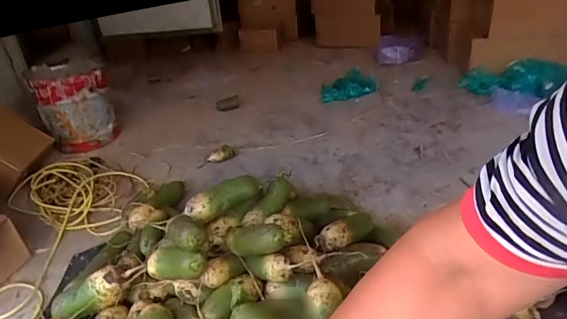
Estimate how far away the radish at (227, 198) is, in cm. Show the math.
Edges: (186, 215), (257, 179)
Real size ≈ 17.4 cm
Size in pixels = √((257 − 186)² + (215 − 179)²) = 80 px
Focal length ≈ 420 px
Depth = focal length × real size / size in pixels = 420 × 17.4 / 80 = 91.3 cm
